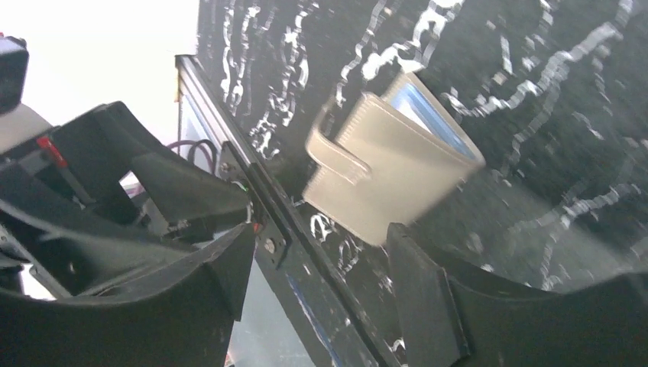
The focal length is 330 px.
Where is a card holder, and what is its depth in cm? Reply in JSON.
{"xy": [401, 154], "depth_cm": 19.5}
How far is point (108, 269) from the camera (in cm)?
18.5
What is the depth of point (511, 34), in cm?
16.7
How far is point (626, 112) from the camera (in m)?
0.139
